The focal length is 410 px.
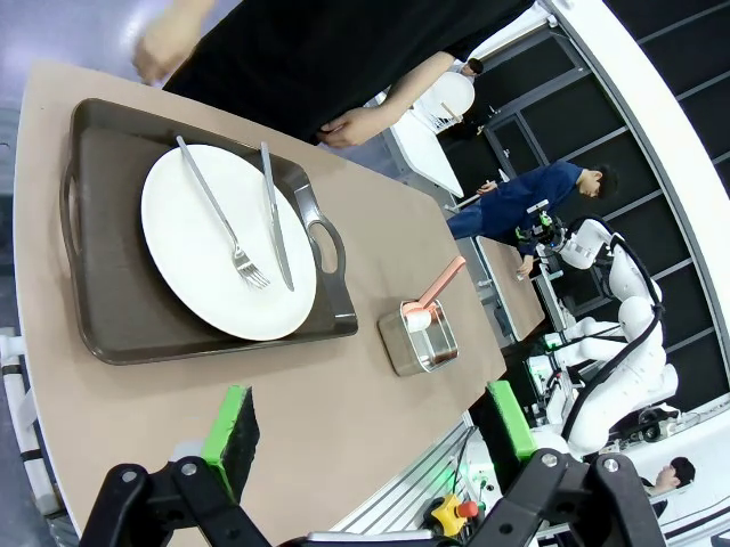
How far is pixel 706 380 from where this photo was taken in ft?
10.470

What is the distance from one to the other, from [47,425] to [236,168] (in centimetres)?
38.7

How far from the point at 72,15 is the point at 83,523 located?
207.7 cm

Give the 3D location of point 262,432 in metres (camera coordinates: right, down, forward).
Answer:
(-0.106, 0.159, 0.405)

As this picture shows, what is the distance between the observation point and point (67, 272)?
0.296 meters

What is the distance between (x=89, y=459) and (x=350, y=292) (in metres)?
0.469

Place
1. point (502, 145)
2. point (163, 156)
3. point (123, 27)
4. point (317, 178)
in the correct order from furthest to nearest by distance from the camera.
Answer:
point (502, 145)
point (123, 27)
point (317, 178)
point (163, 156)

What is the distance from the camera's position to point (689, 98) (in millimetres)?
2989

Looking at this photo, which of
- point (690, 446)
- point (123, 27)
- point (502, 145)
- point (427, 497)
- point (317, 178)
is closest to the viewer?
point (317, 178)

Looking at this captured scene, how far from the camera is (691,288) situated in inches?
130.19

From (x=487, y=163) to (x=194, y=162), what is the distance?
454.9 centimetres

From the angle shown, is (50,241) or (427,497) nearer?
(50,241)

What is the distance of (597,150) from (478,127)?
141.2 cm

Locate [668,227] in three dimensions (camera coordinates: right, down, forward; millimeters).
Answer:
(3141, -546, 3428)

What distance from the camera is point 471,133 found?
15.024 ft

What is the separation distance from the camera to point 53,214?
298mm

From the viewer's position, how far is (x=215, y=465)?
102mm

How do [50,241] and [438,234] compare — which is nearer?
[50,241]

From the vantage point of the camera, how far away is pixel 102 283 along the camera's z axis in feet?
1.052

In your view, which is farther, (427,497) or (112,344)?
(427,497)

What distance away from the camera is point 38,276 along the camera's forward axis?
270 millimetres

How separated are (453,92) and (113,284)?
1.736 metres

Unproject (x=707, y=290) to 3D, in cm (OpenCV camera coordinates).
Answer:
(346.4, 9.8, 314.2)
